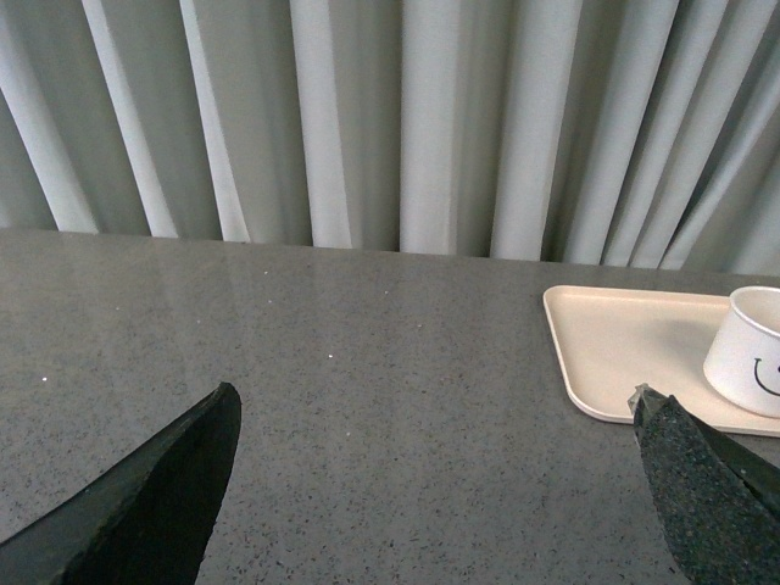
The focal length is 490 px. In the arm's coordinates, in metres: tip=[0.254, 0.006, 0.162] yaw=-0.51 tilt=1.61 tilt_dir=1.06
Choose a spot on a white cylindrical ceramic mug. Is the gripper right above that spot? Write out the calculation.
White cylindrical ceramic mug: at (744, 358)
Where the gripper would land: below the image
Gap right in the image ~ 0.299 m
Gap up in the image ~ 0.259 m
Image right, in the arm's axes = (cos(yaw), sin(yaw)) = (cos(-0.51), sin(-0.51)) = (0.873, -0.488)
Image up, in the arm's axes = (-sin(yaw), cos(yaw)) = (0.488, 0.873)
Move = gap right * image right + gap up * image up = 0.299 * (0.873, -0.488) + 0.259 * (0.488, 0.873) = (0.387, 0.080) m
Goal = tip + move = (0.254, 0.006) + (0.387, 0.080) = (0.641, 0.086) m
Length of the move = sqrt(0.387**2 + 0.080**2) = 0.395 m
Lined up (within 0.02 m)? 0.395 >= 0.02, so no
